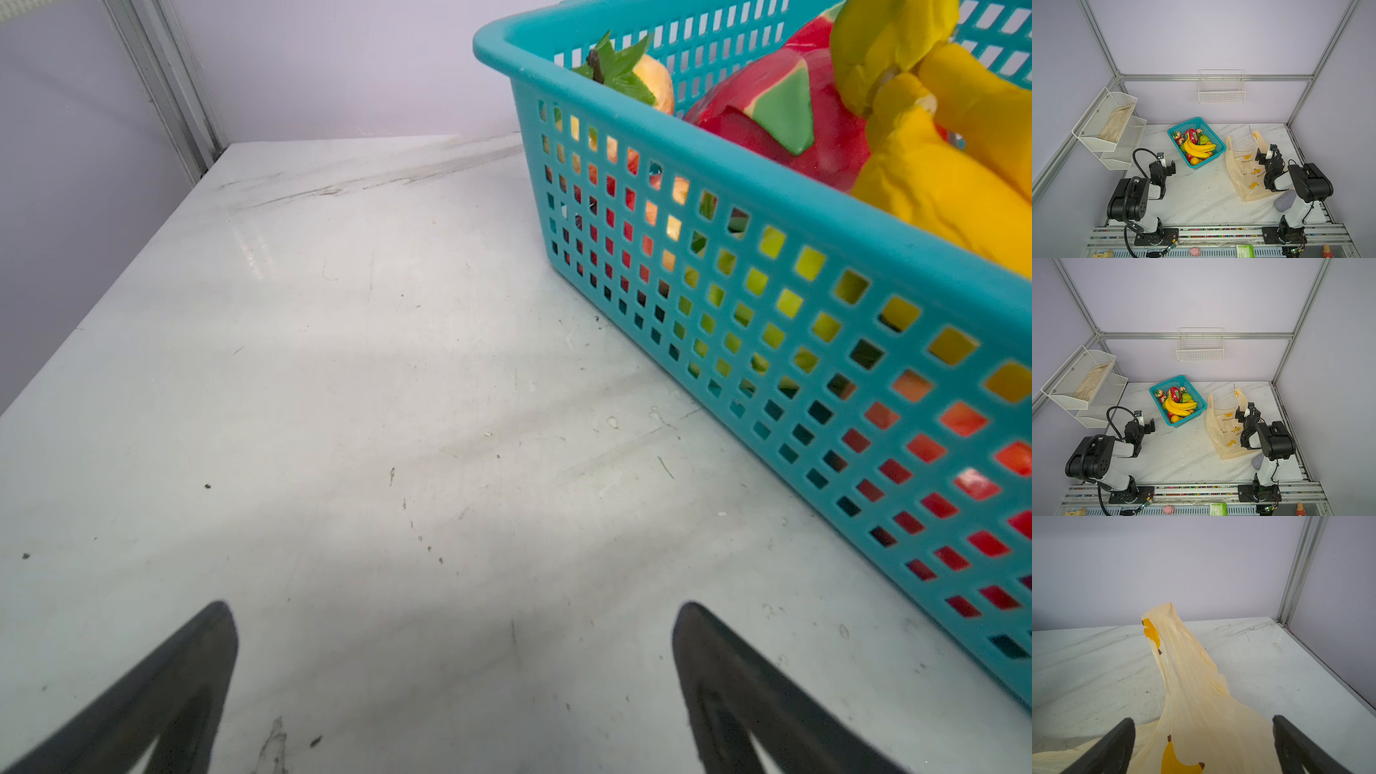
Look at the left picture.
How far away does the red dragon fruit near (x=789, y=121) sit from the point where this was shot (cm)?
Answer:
18 centimeters
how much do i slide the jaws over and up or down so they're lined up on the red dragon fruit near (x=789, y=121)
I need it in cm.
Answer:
14 centimeters to the right; 10 centimeters up
